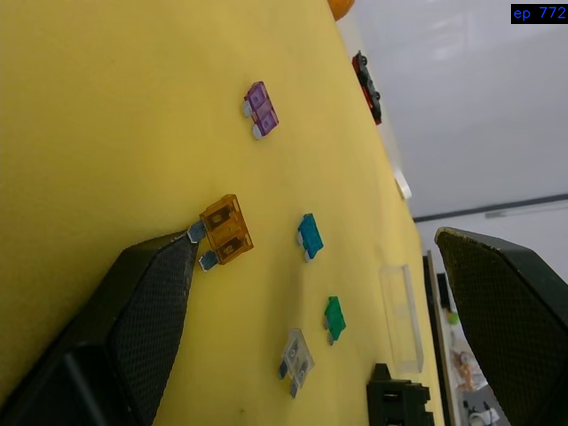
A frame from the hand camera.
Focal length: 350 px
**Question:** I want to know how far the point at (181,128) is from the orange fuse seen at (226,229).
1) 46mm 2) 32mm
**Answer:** 2

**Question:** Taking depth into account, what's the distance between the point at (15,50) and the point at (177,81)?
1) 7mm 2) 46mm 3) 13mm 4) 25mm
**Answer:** 2

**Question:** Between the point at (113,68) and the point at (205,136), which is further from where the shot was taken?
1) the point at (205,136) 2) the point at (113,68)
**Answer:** 1

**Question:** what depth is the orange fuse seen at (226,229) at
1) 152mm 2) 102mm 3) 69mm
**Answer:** 2

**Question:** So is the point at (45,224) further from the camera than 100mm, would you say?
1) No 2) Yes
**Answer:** 1

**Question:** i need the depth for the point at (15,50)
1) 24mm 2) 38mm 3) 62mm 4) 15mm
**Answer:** 3

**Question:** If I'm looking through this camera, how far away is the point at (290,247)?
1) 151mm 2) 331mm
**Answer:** 1

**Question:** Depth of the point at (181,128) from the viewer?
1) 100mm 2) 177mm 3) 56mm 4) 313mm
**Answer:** 1

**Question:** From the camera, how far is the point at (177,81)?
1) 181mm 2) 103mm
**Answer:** 2

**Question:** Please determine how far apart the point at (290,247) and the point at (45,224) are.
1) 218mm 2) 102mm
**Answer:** 2

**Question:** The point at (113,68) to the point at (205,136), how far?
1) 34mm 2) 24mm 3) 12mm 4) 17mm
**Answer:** 1

